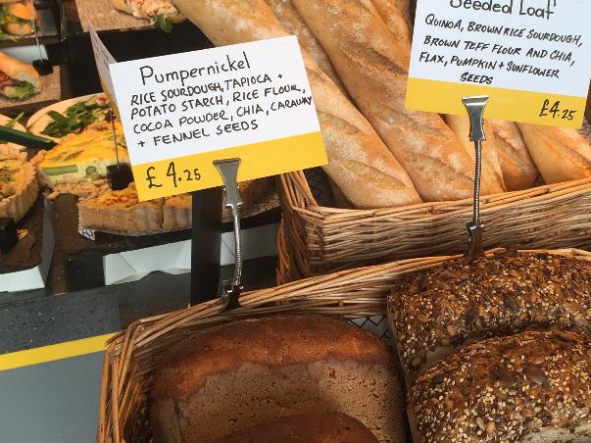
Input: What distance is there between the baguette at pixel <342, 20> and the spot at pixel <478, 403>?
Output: 16.0 in
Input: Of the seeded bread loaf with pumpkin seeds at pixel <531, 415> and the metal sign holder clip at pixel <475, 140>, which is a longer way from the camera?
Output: The metal sign holder clip
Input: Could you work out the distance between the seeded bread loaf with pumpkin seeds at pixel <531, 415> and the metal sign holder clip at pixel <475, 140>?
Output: 9.7 in
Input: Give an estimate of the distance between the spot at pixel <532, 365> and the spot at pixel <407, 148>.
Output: 11.1 in
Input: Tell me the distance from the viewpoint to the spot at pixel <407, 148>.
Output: 42.3 in
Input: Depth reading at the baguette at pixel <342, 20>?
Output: 42.8 in
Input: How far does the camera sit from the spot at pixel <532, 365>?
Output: 33.8 in
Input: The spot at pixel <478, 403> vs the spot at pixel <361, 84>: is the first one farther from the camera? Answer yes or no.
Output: No
